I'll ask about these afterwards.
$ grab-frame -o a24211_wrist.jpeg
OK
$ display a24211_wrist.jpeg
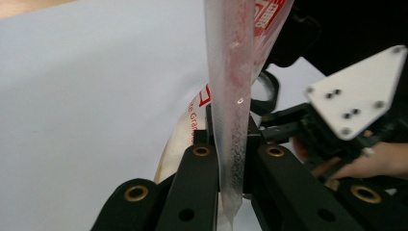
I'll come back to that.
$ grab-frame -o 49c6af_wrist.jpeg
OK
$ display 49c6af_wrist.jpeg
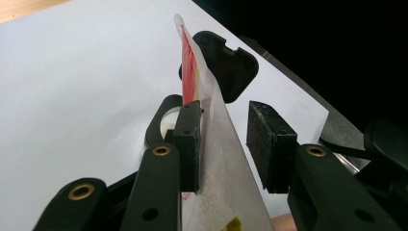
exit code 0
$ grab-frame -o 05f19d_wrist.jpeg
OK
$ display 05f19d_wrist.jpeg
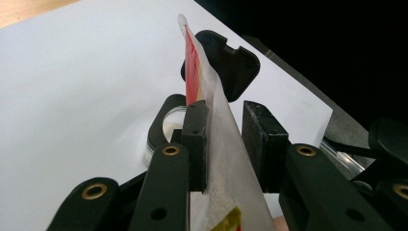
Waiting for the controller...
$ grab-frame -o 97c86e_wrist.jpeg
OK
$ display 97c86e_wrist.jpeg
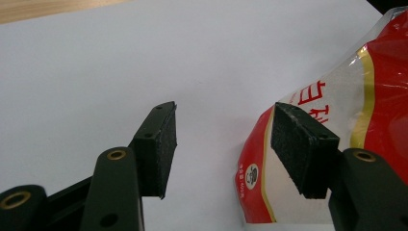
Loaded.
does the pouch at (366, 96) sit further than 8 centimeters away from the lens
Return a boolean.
True
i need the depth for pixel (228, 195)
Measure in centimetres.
21.1
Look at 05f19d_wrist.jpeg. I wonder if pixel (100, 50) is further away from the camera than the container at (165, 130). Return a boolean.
True
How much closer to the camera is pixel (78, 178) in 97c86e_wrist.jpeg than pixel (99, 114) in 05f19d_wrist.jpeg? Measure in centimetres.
10.4
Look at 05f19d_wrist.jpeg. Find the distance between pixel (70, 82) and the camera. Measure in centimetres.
29.4
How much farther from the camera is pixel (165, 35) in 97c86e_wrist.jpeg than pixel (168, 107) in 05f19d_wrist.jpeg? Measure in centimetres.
5.0
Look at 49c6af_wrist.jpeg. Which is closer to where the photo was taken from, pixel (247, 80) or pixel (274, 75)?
pixel (247, 80)
